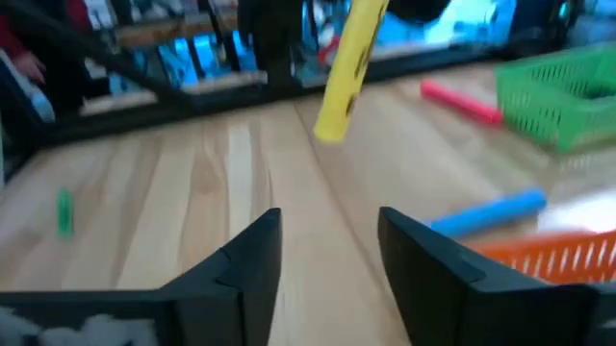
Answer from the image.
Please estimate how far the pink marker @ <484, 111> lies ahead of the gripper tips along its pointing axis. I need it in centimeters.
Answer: Ignoring sideways offset, the pink marker @ <484, 111> is ahead of the fingertips along the tool axis by 26.6 centimeters.
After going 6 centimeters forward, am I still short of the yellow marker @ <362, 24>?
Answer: No.
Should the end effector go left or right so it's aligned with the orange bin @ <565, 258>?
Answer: Measured against the claw, the orange bin @ <565, 258> lies right.
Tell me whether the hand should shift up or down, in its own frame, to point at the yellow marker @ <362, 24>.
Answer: For pointing at the yellow marker @ <362, 24>, the required vertical shift in gripper coordinates is up.
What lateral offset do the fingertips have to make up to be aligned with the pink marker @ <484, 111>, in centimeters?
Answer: The side-to-side move that centers the gripper on the pink marker @ <484, 111> is 19.5 centimeters right.
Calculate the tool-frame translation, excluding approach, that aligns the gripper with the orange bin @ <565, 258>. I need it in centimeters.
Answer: Aligning the claw with the orange bin @ <565, 258> in the gripper's frame takes 12.6 centimeters right and 4.5 centimeters down.
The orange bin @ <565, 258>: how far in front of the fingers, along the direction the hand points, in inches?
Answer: Along the tool axis, the orange bin @ <565, 258> sits beyond the tool tip by 1.6 inches.
